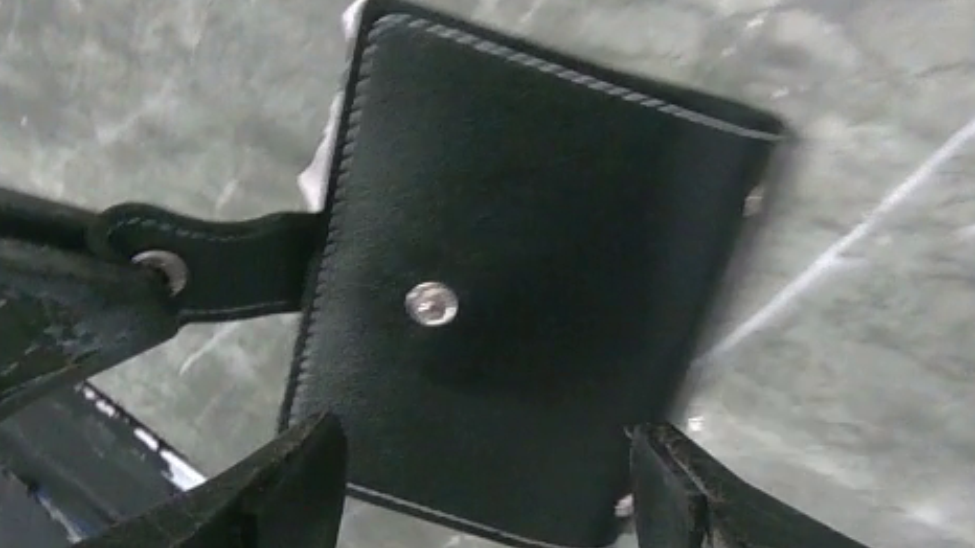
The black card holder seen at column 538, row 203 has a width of 7.5 cm.
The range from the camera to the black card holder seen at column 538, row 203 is 15.1 cm.
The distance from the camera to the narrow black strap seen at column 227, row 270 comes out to 14.6 cm.
